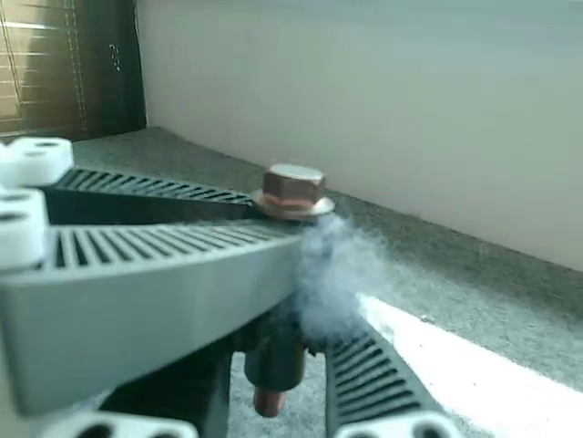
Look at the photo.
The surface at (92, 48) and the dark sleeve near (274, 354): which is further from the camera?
the surface at (92, 48)
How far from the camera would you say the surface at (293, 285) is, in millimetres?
roughly 102 mm
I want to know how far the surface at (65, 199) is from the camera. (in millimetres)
roughly 96 mm
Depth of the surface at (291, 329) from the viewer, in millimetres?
roughly 112 mm
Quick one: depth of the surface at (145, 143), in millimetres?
roughly 681 mm
